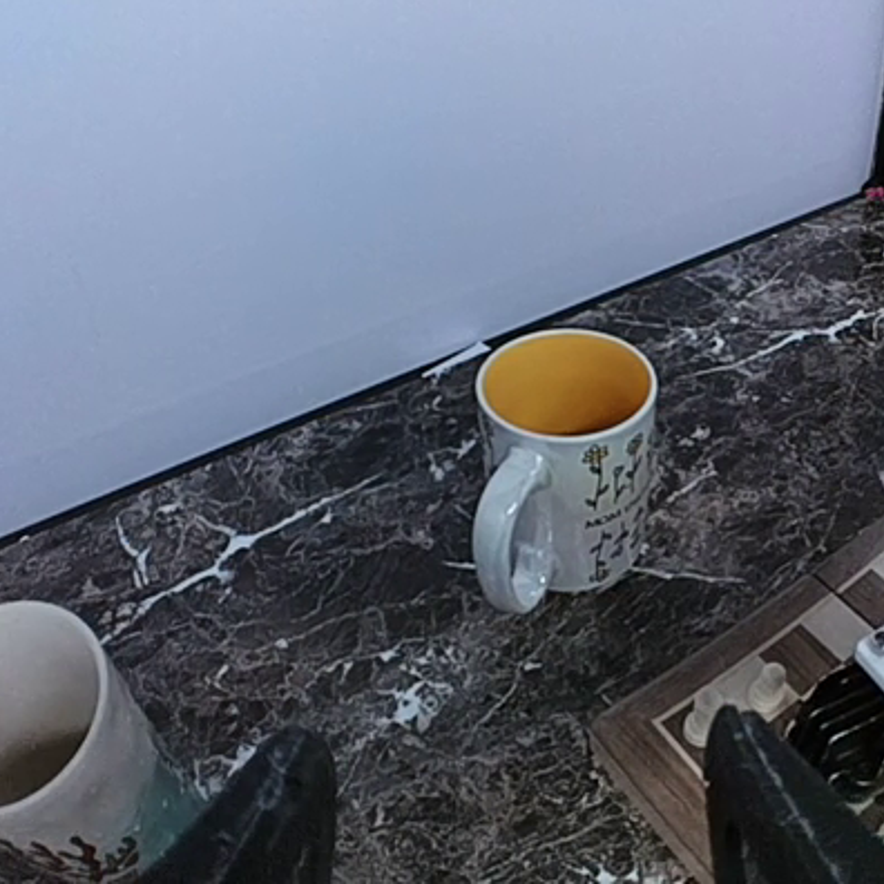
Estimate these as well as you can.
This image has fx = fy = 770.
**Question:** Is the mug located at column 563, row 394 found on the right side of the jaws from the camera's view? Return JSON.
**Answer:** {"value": true}

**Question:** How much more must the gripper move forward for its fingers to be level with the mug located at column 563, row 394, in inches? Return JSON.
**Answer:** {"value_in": 11.9}

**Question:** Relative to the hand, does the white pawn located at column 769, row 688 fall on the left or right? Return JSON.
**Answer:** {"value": "right"}

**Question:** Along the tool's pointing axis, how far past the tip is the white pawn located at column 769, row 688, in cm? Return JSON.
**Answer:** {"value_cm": 16.3}

